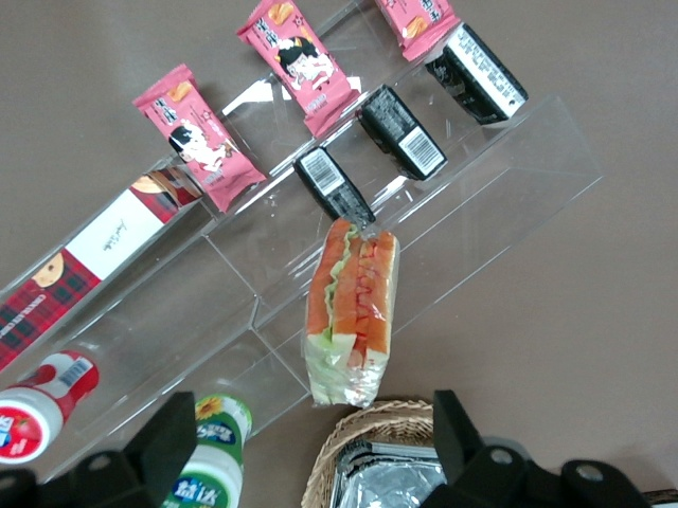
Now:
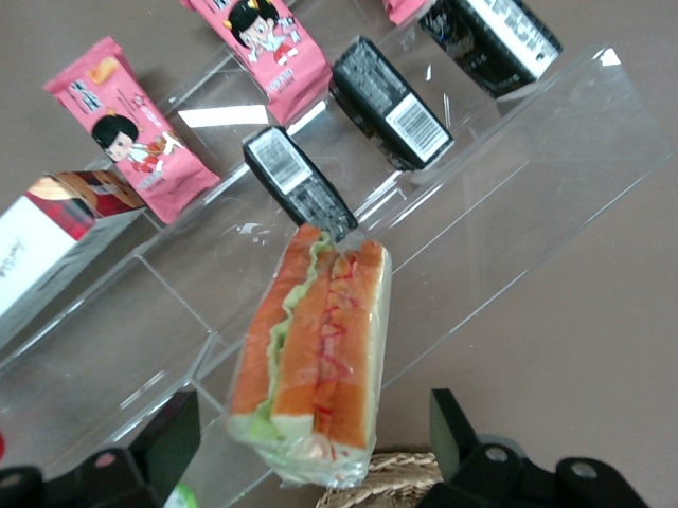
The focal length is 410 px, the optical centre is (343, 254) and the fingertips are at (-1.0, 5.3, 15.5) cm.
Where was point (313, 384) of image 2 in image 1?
[354, 319]
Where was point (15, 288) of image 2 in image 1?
[117, 258]
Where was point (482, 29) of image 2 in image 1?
[471, 81]
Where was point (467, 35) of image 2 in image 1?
[460, 83]
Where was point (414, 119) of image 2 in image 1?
[419, 144]
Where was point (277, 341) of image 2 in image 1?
[329, 295]
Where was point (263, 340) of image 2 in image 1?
[320, 294]
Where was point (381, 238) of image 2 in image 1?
[392, 229]
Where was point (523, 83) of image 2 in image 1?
[500, 119]
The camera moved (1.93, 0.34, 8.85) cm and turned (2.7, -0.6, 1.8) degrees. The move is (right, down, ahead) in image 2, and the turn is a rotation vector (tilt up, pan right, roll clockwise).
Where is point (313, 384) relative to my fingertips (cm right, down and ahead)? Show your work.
Match in image 1: (354, 319)
Lens distortion: small
With the camera's turn undone = (354, 319) rotated by (-2.7, 0.6, -1.8) degrees = (361, 339)
Parallax in x = 361 - 313 = 48 px
Pixels from centre = 361 - 343 = 18 px
Depth = (focal length * move right - pixels from centre * move ahead) / parallax = (410 * 1.93 - 18 * 8.85) / 48 = (791.3 - 159.3) / 48 = 632 / 48 = 13.2 cm
Right of the camera = (x - centre x) * depth / focal length = (313 - 343) * 13.2 / 410 = -1.0 cm
Down from the camera = (y - centre y) * depth / focal length = (384 - 254) * 13.2 / 410 = 4.2 cm
Offset = (right, down, depth) - fingertips = (-1.0, 4.2, 13.2) - (-1.0, 5.3, 15.5) = (0.0, -1.1, -2.3) cm
Between the fingers? maybe
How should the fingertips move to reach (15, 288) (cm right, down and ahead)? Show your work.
Match in image 1: (117, 258)
Lens distortion: small
With the camera's turn undone = (117, 258) rotated by (-2.7, 0.6, -1.8) degrees = (123, 284)
Parallax in x = 123 - 15 = 108 px
Pixels from centre = 123 - 343 = -220 px
Depth = (focal length * move right - pixels from centre * move ahead) / parallax = (410 * 1.93 - (-220) * 8.85) / 108 = (791.3 - (-1947)) / 108 = 2738.3 / 108 = 25.4 cm
Right of the camera ~ -20.6 cm
Down from the camera ~ 2.1 cm
Offset = (right, down, depth) - fingertips = (-20.6, 2.1, 25.4) - (-1.0, 5.3, 15.5) = (-19.6, -3.2, 9.9) cm
Between the fingers? no
